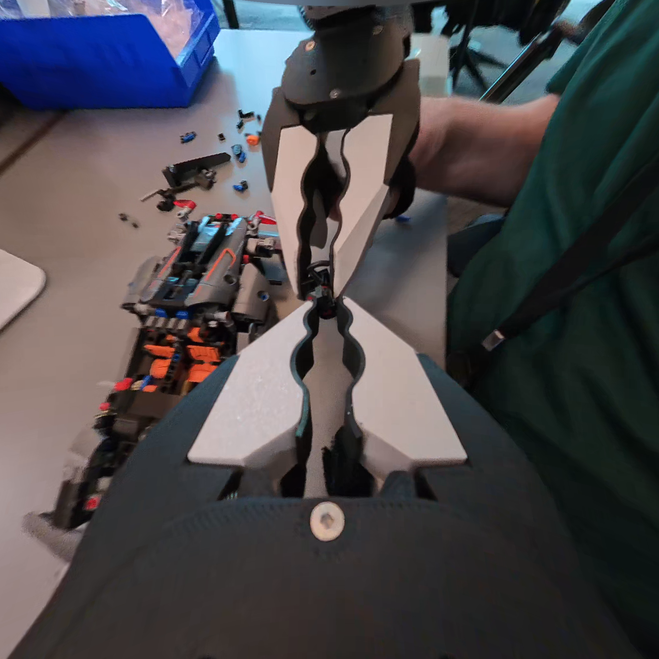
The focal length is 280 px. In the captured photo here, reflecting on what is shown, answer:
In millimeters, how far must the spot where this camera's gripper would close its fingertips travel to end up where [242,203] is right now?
245

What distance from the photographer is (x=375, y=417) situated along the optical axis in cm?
7.3

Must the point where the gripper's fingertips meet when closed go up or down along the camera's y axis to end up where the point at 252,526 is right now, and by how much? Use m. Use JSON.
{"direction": "down", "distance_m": 0.050}

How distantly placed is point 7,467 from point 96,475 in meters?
0.109

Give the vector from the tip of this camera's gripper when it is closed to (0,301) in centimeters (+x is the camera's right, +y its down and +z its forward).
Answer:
(-32.7, -1.2, 12.3)

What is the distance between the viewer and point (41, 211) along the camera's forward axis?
335 mm

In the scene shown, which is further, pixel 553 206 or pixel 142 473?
pixel 553 206

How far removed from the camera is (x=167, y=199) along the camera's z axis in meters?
0.326

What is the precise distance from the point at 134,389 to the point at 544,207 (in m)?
0.316

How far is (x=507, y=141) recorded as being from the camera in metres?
0.253

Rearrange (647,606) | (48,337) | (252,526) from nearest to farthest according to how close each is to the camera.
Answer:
(252,526) < (647,606) < (48,337)

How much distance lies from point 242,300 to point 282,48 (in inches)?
22.72

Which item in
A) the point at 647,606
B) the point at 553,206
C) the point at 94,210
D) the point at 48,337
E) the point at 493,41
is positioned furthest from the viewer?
the point at 493,41

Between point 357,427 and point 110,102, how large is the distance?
623mm

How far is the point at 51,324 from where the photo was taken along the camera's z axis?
10.40 inches

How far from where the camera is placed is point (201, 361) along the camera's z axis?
0.223 metres

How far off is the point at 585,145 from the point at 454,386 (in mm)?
206

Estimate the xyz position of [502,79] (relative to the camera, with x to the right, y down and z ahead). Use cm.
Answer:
(26.7, -38.6, 42.7)

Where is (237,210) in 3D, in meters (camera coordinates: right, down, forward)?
(-0.108, -0.140, 0.325)

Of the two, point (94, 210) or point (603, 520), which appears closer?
point (603, 520)

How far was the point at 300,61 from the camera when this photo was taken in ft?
0.546

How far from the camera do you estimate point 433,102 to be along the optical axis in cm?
22.6

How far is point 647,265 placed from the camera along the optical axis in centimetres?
13.3

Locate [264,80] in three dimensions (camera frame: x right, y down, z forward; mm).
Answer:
(-109, -414, 459)

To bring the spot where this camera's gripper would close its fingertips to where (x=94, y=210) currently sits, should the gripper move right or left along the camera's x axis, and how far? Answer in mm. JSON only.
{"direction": "left", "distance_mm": 283}

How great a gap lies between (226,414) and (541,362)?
18.2 cm

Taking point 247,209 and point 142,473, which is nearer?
point 142,473
